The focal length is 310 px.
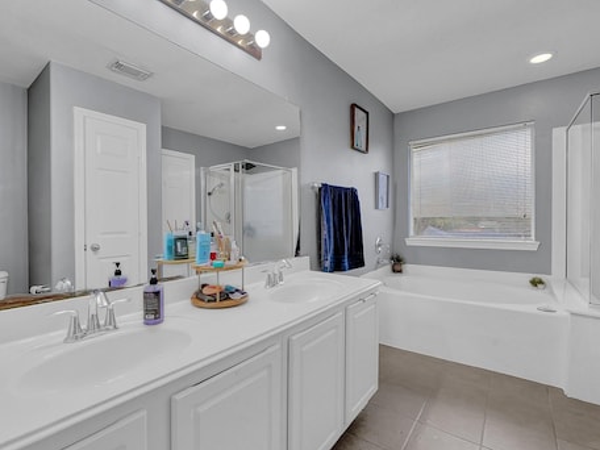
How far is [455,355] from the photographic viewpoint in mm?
2442

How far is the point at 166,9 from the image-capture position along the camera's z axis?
1.30 metres

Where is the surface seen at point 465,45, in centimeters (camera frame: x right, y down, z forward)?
(119, -130, 223)

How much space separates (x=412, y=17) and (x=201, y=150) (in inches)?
62.1

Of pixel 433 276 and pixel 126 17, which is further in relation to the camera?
pixel 433 276

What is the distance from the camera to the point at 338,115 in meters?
2.55

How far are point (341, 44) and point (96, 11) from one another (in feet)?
5.31

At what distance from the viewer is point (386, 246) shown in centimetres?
345

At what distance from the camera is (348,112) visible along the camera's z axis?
2689 millimetres

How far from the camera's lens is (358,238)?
2749mm

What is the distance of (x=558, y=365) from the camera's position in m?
2.11

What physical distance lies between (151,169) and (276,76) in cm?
105

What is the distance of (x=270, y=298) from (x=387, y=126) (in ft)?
8.74

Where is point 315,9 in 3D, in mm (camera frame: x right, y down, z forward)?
(90, -1310, 1847)

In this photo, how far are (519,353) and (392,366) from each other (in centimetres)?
87

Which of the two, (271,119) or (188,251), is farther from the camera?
(271,119)

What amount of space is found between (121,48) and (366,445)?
2083mm

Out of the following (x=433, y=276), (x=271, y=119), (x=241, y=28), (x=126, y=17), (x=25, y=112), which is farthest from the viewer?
(x=433, y=276)

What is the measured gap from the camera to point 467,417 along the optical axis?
1.80m

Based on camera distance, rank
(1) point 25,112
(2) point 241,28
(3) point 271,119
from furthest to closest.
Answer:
(3) point 271,119 > (2) point 241,28 > (1) point 25,112

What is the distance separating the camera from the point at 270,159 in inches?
73.9

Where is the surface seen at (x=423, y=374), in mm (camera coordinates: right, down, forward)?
(875, 1061, 2266)

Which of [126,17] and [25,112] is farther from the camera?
[126,17]
